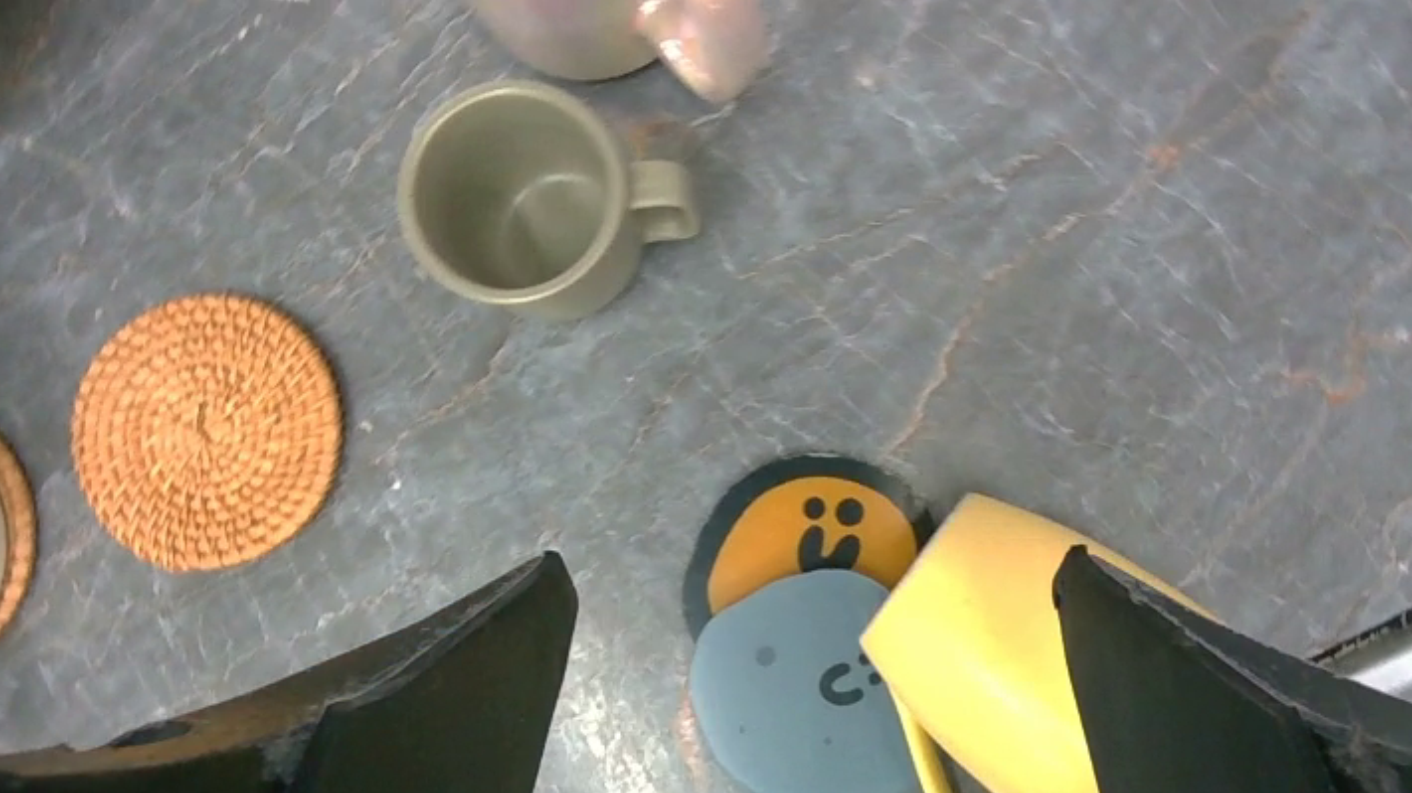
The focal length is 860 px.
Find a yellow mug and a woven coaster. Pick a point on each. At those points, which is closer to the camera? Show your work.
Yellow mug: at (965, 629), depth ≈ 22.6 cm
Woven coaster: at (209, 406), depth ≈ 30.3 cm
Compare the depths: 22.6 < 30.3
Closer: yellow mug
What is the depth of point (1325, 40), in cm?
29.4
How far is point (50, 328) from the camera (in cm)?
31.2
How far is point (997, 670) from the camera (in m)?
0.222
